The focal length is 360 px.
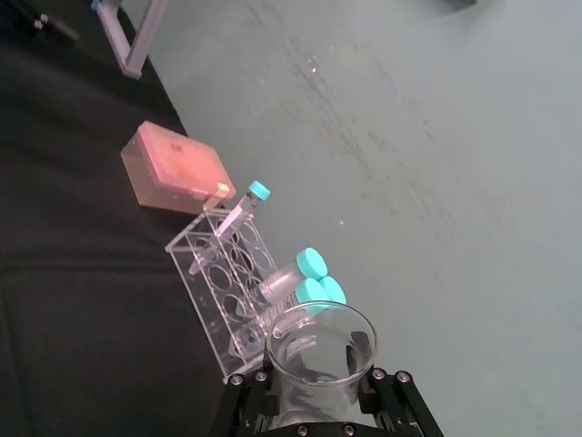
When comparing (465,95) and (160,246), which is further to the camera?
(465,95)

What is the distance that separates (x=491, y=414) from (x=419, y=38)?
0.638m

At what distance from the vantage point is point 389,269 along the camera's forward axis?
0.656 m

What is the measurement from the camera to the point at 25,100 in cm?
45.0

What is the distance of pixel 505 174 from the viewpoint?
544mm

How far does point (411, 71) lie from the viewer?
58.5 cm

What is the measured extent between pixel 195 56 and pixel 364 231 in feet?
1.780

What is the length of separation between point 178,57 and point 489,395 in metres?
0.932

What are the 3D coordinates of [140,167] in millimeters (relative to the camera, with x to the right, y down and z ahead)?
(-186, -63, 442)

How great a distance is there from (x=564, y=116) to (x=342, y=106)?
0.331m

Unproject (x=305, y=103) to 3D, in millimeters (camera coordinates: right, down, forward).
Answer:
(28, -221, 682)

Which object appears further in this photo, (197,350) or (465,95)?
(465,95)

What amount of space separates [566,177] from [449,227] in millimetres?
173

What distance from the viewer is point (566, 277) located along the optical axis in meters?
0.538

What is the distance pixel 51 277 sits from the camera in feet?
1.055

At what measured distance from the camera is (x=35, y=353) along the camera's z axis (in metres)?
0.280

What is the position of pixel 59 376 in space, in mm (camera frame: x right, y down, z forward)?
(-183, 125, 281)

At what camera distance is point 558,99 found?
1.614ft

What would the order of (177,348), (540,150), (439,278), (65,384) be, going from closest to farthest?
1. (65,384)
2. (177,348)
3. (540,150)
4. (439,278)

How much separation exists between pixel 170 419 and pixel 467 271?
50.6 cm

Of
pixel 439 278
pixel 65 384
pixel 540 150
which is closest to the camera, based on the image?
pixel 65 384

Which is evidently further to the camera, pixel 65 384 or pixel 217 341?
pixel 217 341

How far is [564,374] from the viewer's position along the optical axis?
552 mm
